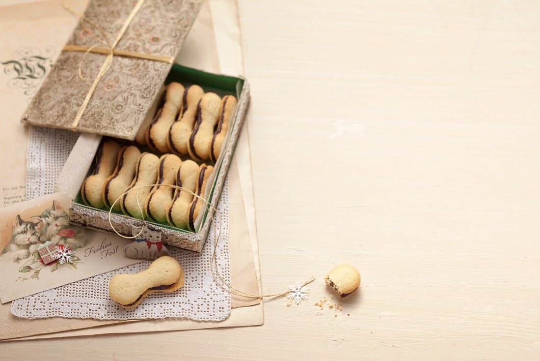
Prompt: The round cookie with filling at (343, 279) is less than 44 centimeters from camera, true? Return a boolean.
Response: False

Prompt: The spot at (31, 135) is less than 40 centimeters from camera, true? Return a boolean.
Response: False

Prompt: The white lace doily at (155, 303) is less than 100 centimeters from camera, true? Return a boolean.
Response: True

Prompt: The sandwich cookie with chocolate filling at (146, 282) is less than 29 centimeters from camera, true? Return a boolean.
Response: False

Prompt: The spot at (519, 31) is less than 59 centimeters from camera, true? Return a boolean.
Response: False

Prompt: The spot at (183, 198) is less than 50 centimeters from camera, true? Return a boolean.
Response: False

Prompt: Any idea how far the sandwich cookie with chocolate filling at (146, 282) is from the round cookie with filling at (343, 279)? Tell me briefly.
Response: Somewhere around 17.5 centimeters.

